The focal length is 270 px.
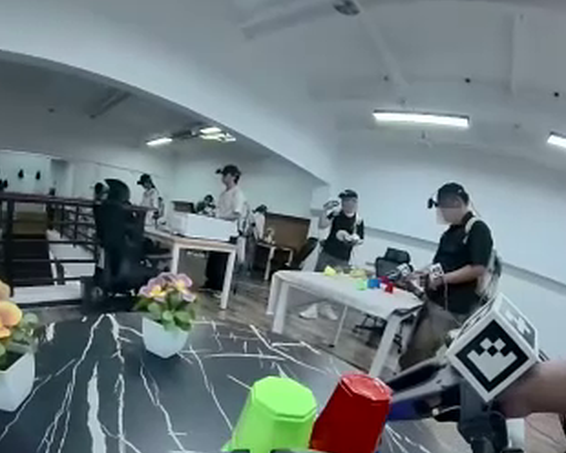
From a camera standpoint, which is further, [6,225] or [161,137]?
[161,137]

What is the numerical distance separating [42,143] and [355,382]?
594.1 cm

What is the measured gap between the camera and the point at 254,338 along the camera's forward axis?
2.051 feet

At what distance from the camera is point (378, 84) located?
3718 millimetres

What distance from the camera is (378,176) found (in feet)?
15.403

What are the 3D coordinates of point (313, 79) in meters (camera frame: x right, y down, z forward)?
(0.436, -2.099, 3.989)

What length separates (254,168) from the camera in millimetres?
5666

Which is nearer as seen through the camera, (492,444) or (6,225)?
(492,444)

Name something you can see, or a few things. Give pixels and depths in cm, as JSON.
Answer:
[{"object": "green cup", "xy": [271, 422], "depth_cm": 14.4}]

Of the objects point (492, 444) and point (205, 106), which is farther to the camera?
point (205, 106)

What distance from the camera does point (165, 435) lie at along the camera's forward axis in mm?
247

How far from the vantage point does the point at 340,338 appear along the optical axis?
9.455ft

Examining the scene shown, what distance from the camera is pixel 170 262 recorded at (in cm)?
245.8

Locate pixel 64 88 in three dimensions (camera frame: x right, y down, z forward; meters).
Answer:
(-3.185, -2.365, 3.592)

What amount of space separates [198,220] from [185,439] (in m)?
2.696

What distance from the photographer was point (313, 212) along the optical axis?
5.196m

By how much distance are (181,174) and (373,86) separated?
407.6cm

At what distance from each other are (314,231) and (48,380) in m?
4.923
